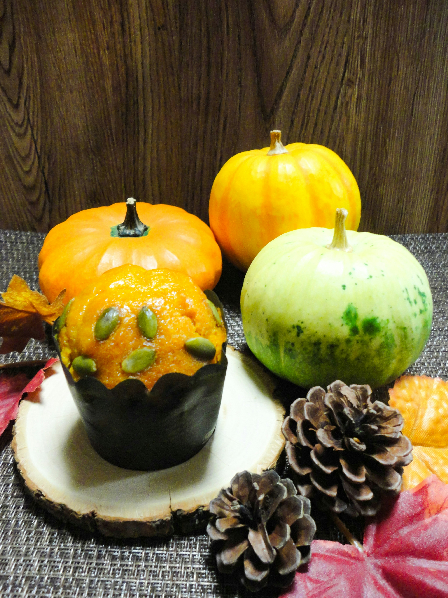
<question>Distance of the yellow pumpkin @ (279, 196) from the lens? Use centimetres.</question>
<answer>36.1</answer>
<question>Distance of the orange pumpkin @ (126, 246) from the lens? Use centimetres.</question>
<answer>35.3</answer>
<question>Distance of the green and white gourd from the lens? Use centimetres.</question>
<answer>27.6</answer>
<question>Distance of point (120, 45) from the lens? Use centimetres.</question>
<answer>40.0</answer>
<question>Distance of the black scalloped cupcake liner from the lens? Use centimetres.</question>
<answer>23.5</answer>
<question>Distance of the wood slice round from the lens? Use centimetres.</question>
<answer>25.1</answer>
